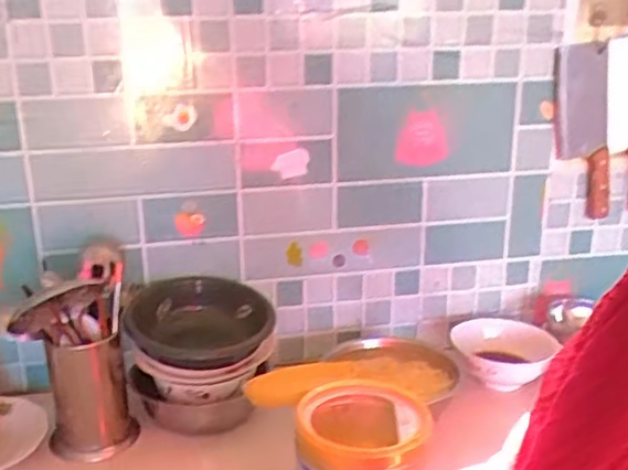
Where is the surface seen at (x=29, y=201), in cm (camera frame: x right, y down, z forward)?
(-41.2, -4.9, 97.6)

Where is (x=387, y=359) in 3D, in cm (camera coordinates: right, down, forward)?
(10.6, 17.8, 97.6)

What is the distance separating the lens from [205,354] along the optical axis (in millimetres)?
832

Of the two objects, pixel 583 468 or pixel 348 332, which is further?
pixel 348 332

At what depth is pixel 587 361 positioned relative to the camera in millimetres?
252

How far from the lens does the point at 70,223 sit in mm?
983

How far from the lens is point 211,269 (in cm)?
99.9

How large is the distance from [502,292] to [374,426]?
0.441 meters

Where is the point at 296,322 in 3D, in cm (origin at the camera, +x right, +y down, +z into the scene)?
(-2.7, 13.3, 103.1)

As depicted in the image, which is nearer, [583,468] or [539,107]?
[583,468]

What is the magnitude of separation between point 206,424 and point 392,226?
0.390 meters

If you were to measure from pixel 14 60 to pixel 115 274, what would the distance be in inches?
15.71

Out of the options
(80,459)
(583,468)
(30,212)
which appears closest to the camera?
(583,468)

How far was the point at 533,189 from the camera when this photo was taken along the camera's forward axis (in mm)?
1040

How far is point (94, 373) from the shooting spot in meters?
0.863

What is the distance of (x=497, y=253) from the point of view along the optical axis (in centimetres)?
106.6

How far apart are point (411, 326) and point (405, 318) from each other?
0.017m

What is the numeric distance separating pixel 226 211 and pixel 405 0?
1.185ft

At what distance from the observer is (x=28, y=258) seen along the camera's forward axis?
0.970 metres

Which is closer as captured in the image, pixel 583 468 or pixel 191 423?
pixel 583 468

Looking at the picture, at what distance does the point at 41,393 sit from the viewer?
1.034 meters

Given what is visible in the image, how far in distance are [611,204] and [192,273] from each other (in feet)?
2.135

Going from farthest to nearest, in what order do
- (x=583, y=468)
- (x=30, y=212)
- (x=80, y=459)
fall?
(x=30, y=212) → (x=80, y=459) → (x=583, y=468)
